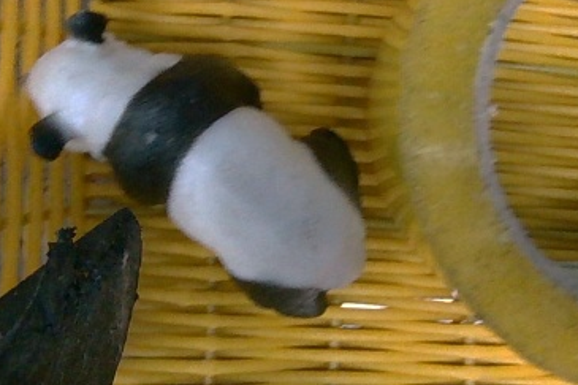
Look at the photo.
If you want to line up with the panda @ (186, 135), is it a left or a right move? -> left
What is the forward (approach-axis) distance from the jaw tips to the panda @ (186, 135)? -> 2.1cm
